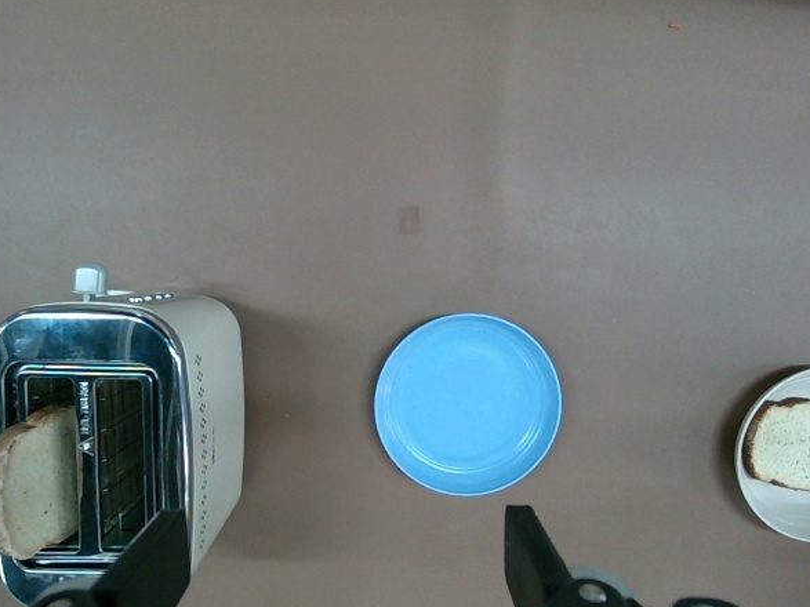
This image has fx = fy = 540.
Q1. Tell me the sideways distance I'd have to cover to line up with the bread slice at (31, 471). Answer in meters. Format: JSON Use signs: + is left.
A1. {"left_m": 0.247}

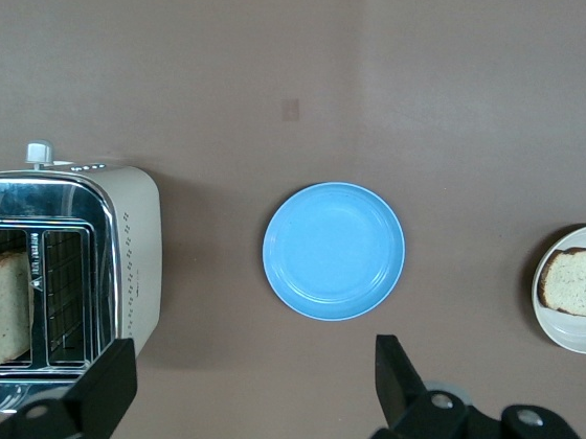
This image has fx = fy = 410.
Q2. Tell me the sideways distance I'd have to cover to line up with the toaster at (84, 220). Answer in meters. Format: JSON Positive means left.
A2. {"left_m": 0.180}

